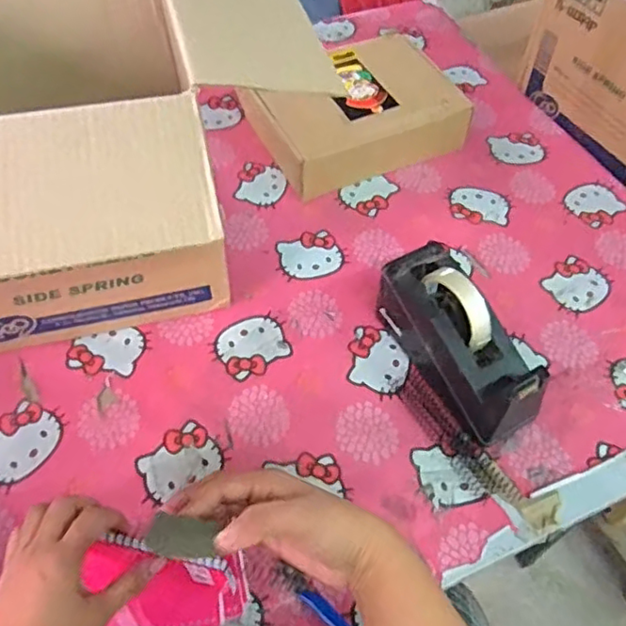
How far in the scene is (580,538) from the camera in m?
1.197

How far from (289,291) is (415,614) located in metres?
0.419

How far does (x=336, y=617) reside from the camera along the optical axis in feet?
1.721

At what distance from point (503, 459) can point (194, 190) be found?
40.4cm

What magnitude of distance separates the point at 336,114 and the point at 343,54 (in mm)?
140

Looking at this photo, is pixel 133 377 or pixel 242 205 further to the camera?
pixel 242 205

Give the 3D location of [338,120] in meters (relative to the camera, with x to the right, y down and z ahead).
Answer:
(0.034, -0.258, 0.808)

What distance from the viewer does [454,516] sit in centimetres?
58.1

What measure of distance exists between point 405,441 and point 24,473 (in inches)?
15.05

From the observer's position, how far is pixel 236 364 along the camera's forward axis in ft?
2.222

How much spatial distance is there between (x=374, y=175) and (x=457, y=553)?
20.18 inches

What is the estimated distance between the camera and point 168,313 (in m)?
0.709

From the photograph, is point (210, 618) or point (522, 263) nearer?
point (210, 618)

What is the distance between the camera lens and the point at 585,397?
64.9cm

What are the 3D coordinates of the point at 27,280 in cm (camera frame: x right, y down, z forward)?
(-28.0, -3.1, 60.4)

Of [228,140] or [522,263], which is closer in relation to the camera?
[522,263]

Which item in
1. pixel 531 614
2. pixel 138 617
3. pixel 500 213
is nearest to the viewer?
pixel 138 617

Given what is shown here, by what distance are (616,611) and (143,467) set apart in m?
1.023

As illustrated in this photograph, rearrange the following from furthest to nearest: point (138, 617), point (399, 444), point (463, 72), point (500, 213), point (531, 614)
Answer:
point (531, 614) > point (463, 72) > point (500, 213) > point (399, 444) > point (138, 617)

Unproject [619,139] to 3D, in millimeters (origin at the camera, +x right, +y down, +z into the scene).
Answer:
(425, -240, 824)

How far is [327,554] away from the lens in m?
0.405

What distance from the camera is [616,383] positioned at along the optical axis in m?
0.657

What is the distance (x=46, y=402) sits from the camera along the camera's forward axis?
0.650 metres
